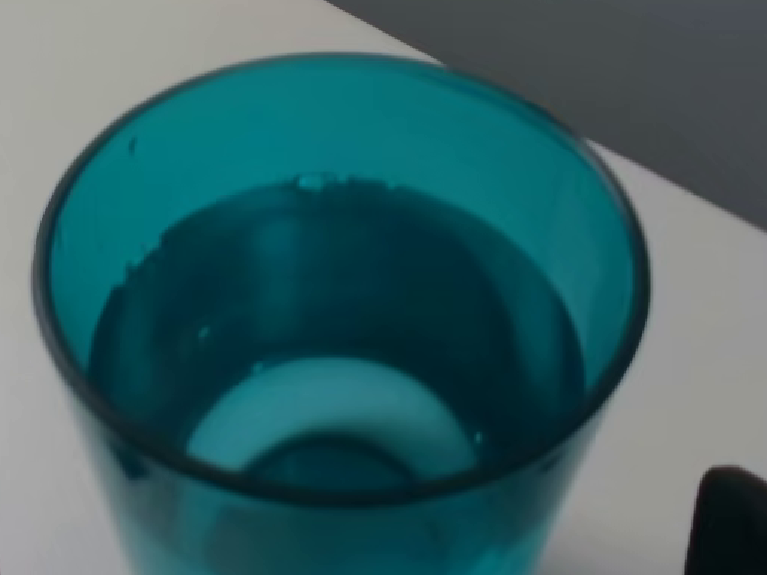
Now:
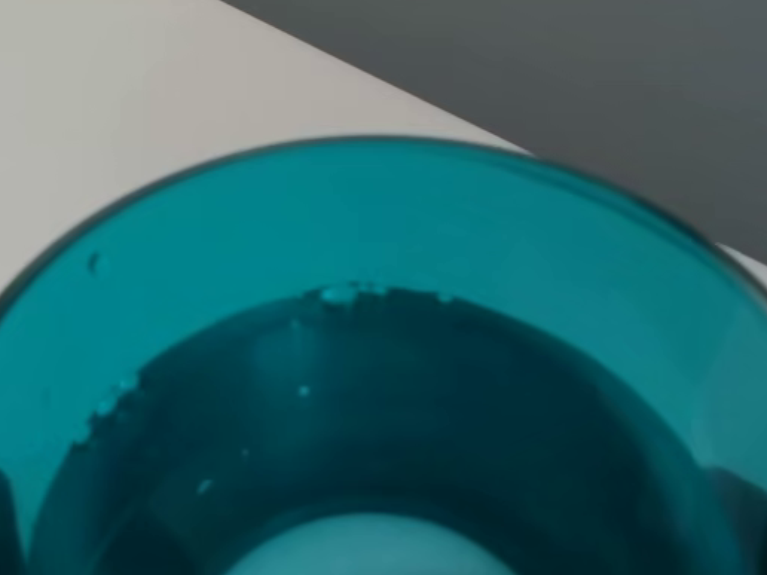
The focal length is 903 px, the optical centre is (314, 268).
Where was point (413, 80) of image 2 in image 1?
[380, 19]
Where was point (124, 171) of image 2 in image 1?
[116, 97]
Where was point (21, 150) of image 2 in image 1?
[21, 77]
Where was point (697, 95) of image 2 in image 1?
[636, 37]
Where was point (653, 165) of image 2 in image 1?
[596, 102]
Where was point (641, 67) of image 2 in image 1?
[587, 10]
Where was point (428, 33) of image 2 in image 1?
out of view
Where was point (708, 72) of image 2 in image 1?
[646, 15]
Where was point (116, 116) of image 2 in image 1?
[107, 47]
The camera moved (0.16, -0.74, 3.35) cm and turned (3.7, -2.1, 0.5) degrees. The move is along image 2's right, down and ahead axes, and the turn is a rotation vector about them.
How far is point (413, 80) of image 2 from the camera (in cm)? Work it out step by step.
In image 1: (380, 19)
Lens distortion: small
Without the rotation = (380, 19) rotated by (-3.7, 2.1, -0.5) degrees = (410, 79)
Parallax in x = 410 - 413 = -3 px, too small to triangulate
Depth ≈ 45.0 cm
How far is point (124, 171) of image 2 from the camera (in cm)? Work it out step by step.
In image 1: (116, 97)
Lens distortion: small
Without the rotation = (116, 97) rotated by (-3.7, 2.1, -0.5) degrees = (151, 159)
Parallax in x = 151 - 124 = 27 px
Pixels from centre = 151 - 314 = -163 px
Depth = (focal length × move right - pixels from centre × move ahead) / parallax = (903 × 0.16 - (-163) × 3.35) / 27 = (144.48 - (-546.05)) / 27 = 690.53 / 27 = 25.6 cm
